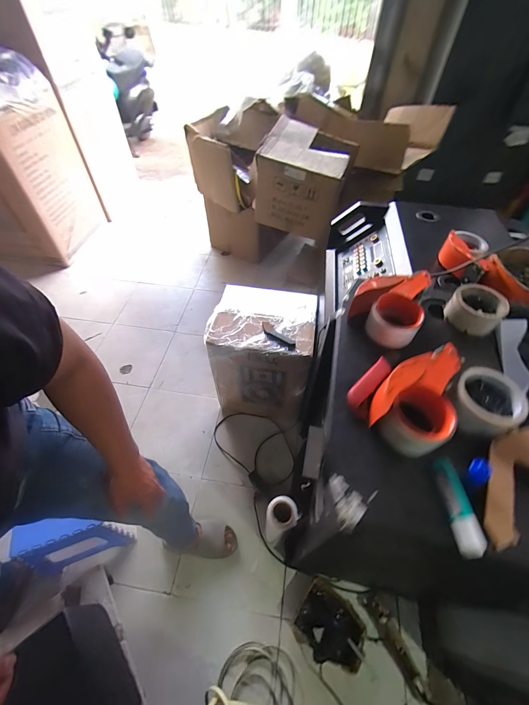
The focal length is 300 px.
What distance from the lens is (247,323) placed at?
115.4 cm

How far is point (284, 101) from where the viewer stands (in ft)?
6.563

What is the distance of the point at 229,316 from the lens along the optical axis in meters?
1.179

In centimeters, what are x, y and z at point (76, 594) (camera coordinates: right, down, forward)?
(-58.3, 74.9, 92.5)

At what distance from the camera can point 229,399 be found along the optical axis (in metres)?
1.401

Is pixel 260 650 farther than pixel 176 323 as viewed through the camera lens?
No

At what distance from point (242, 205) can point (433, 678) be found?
2361mm

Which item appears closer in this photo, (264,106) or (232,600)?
(232,600)

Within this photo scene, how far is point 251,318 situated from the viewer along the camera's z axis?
117.0cm

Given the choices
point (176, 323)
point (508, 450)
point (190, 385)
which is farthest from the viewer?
point (176, 323)

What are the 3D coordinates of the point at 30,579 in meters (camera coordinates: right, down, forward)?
(-0.816, 0.793, 1.042)

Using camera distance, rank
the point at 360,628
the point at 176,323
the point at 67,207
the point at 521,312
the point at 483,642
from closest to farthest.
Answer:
1. the point at 521,312
2. the point at 483,642
3. the point at 360,628
4. the point at 176,323
5. the point at 67,207

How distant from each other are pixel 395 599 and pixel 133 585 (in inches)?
38.09

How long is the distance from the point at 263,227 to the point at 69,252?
131.4cm

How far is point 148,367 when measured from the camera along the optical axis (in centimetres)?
169.7

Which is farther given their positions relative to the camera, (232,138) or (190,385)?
(232,138)

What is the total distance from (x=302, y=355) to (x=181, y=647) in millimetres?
1079

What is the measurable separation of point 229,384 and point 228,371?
0.100 m

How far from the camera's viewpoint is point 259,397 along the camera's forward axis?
1.318 meters

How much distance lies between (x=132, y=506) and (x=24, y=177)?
2.168 metres

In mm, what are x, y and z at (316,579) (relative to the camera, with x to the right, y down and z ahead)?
(189, 822, 1081)

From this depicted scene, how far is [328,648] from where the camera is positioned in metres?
0.953

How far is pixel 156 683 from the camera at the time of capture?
95.1 cm
